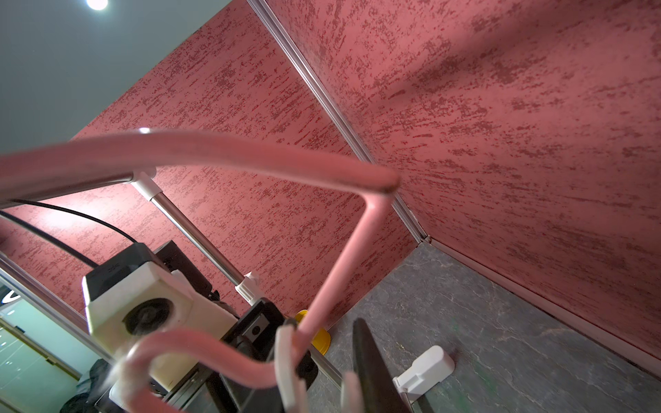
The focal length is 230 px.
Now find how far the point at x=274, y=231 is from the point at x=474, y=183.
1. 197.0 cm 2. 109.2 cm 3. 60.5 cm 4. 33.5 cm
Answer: 3
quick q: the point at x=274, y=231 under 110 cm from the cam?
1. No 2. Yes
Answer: 2
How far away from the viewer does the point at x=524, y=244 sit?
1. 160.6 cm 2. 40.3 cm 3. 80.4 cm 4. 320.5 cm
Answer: 2
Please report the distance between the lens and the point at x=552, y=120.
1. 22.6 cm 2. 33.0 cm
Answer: 1
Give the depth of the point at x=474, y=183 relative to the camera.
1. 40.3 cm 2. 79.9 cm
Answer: 1
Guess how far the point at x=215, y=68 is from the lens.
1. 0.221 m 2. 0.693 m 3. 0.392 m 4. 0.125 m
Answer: 2
